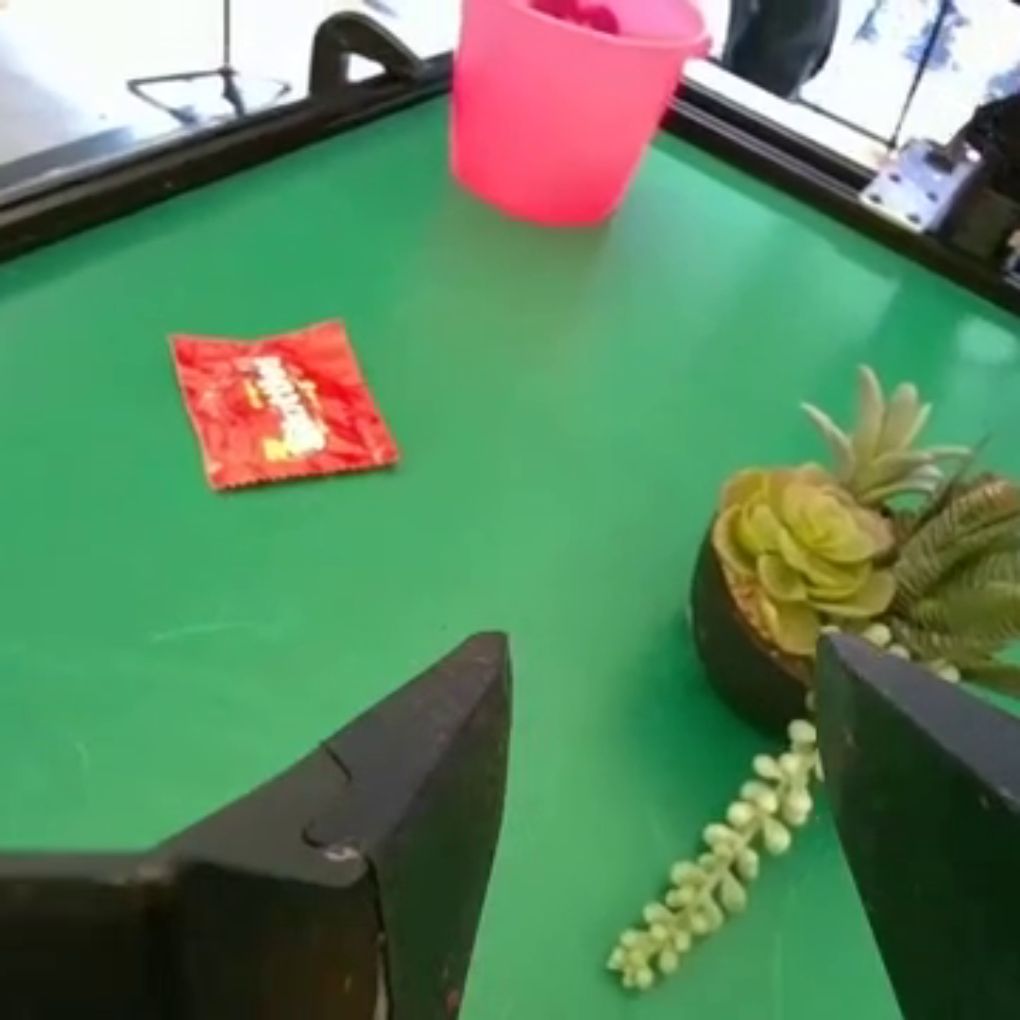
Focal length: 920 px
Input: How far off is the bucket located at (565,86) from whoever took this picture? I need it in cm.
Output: 48cm
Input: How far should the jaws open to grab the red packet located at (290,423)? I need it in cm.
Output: 7cm
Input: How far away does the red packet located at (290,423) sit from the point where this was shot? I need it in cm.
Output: 37cm
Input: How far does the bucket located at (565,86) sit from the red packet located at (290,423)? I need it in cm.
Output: 24cm
